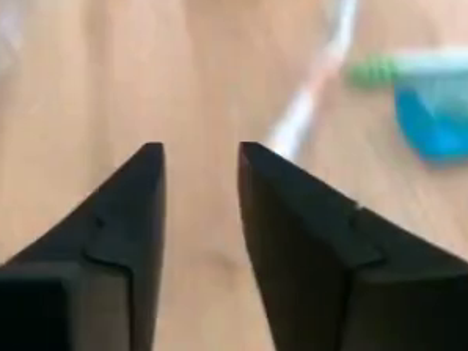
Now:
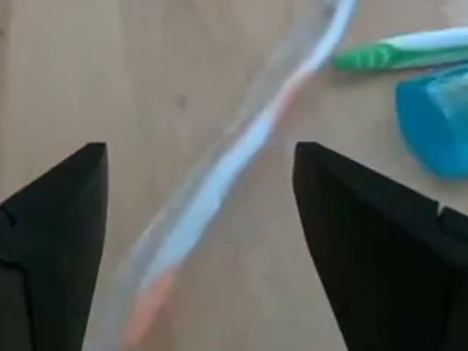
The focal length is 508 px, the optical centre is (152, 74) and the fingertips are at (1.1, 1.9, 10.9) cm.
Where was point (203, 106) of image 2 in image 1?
[253, 104]
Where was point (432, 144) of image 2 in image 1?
[422, 135]
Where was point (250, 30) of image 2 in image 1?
[288, 52]
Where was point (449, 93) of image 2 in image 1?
[434, 98]
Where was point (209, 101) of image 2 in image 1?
[258, 100]
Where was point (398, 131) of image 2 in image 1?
[396, 125]
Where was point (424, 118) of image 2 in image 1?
[416, 116]
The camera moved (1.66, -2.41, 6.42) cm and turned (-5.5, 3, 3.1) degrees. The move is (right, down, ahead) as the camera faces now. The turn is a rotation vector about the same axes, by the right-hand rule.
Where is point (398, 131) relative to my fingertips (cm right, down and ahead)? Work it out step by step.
In image 1: (396, 125)
Lens distortion: small
Without the rotation = (396, 125) rotated by (5.5, -3, -3.1) degrees = (364, 63)
Parallax in y = 63 - 131 = -68 px
Pixels from centre = 63 - 74 = -11 px
Depth = (focal length * move down - pixels from centre * move ahead) / parallax = (508 * (-2.41) - (-11) * 6.42) / (-68) = (-1224.28 - (-70.62)) / (-68) = -1153.66 / (-68) = 17.0 cm
Right of the camera = (x - centre x) * depth / focal length = (398 - 152) * 17.0 / 508 = 8.2 cm
Down from the camera = (y - centre y) * depth / focal length = (131 - 74) * 17.0 / 508 = 1.9 cm
From the fingertips = (right, down, depth) - fingertips = (8.2, 1.9, 17.0) - (1.1, 1.9, 10.9) = (7.1, 0.0, 6.1) cm
Between the fingers? no
